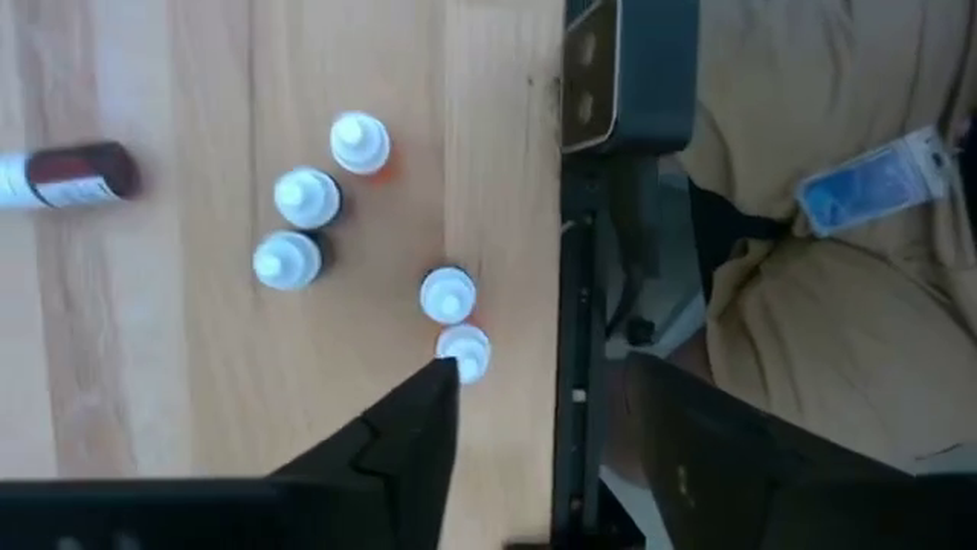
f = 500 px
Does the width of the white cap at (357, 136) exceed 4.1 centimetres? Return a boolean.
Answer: False
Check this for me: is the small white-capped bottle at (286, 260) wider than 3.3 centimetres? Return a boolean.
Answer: False
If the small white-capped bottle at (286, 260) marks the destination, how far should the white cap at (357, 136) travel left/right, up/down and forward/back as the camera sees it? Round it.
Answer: Left: 2 centimetres, down: 3 centimetres and forward: 0 centimetres
